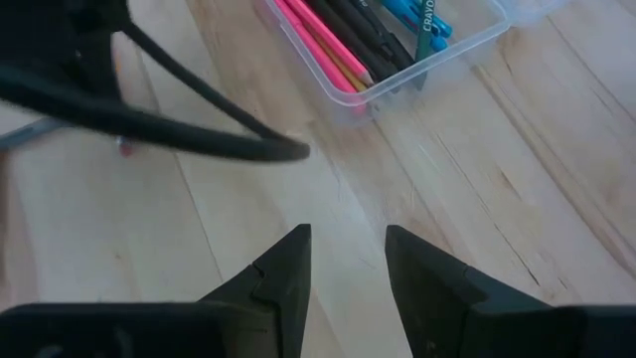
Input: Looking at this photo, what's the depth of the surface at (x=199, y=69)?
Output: Its depth is about 22.3 cm.
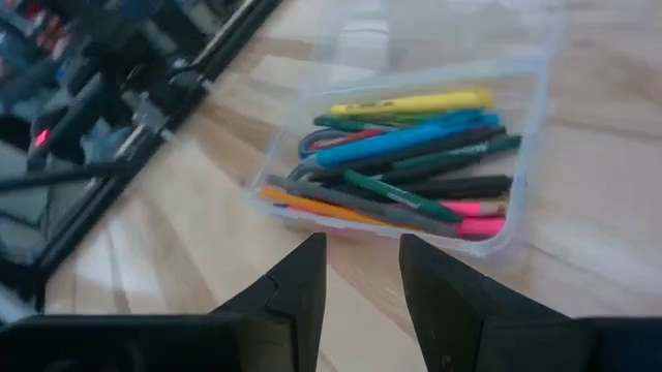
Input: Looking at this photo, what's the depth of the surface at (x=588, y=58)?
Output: Its depth is about 21.7 cm.
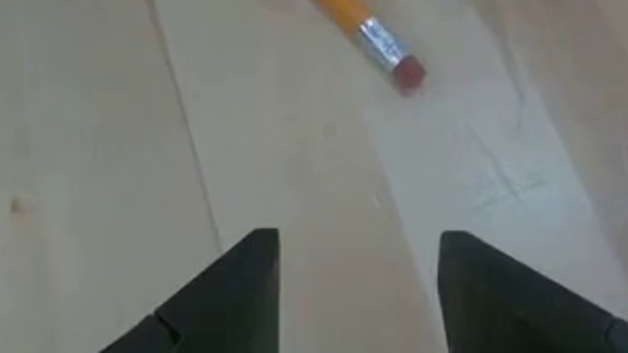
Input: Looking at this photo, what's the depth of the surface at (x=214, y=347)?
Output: Its depth is about 6.8 cm.
